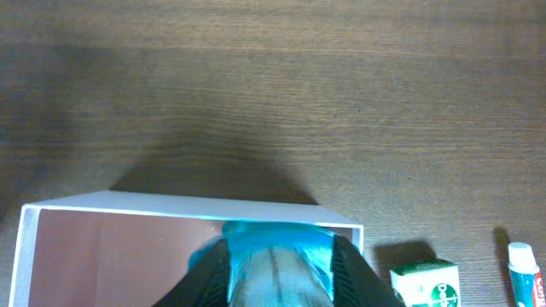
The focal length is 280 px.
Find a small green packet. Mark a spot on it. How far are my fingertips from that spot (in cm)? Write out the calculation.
Where the fingertips would meet: pixel (269, 254), depth ~ 9.5 cm
Small green packet: pixel (426, 281), depth ~ 23.8 cm
Ahead = object depth - fingertip depth = 23.8 - 9.5 = 14.3 cm
Right of the fingertips ~ 13.5 cm
Down from the fingertips ~ 7.7 cm
Total distance = sqrt(ahead**2 + right**2 + down**2) = sqrt(14.3**2 + 13.5**2 + 7.7**2) = 21.1 cm
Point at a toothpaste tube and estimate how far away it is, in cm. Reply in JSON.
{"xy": [521, 269], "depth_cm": 26.0}
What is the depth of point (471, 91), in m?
0.281
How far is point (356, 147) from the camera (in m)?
0.266
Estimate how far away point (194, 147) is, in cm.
25.0
